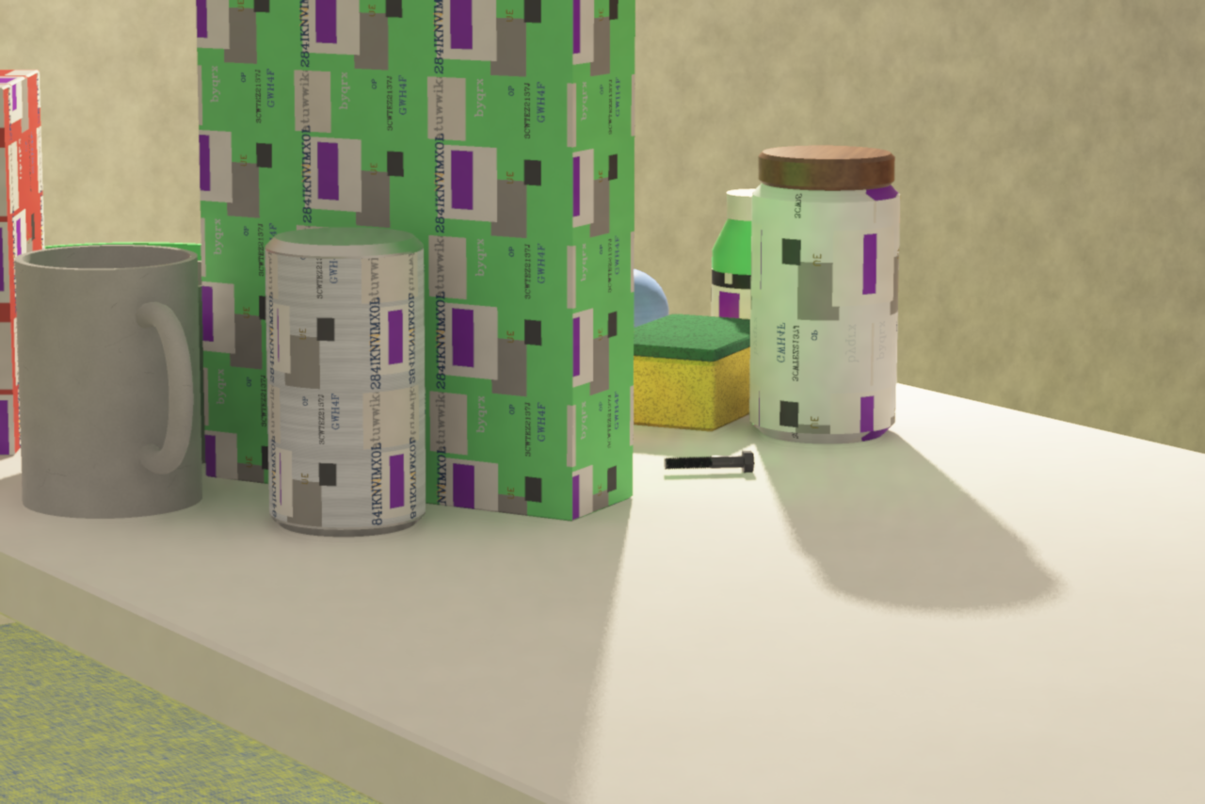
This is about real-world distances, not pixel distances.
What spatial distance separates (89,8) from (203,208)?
3251 mm

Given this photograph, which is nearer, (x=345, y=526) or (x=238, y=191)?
(x=345, y=526)

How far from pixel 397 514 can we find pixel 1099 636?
31.3 cm

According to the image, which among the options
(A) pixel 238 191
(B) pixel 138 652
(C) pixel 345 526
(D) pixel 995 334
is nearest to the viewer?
(B) pixel 138 652

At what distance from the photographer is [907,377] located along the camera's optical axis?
549.5 cm

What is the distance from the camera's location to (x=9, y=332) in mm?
1464

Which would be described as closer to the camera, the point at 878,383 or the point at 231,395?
the point at 231,395

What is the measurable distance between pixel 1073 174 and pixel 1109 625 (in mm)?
4528

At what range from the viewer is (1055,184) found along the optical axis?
18.399 ft

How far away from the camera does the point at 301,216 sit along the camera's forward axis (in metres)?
1.38

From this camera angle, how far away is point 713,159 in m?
5.20

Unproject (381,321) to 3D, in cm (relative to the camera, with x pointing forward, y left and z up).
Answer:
(129.6, 9.1, 3.3)

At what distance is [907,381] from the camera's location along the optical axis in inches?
216.39

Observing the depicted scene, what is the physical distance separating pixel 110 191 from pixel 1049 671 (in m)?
3.65

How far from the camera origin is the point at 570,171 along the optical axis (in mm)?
1315

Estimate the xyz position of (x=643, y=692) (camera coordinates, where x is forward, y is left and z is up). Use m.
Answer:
(1.082, -0.014, -0.099)

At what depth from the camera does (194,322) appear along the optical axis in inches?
53.61
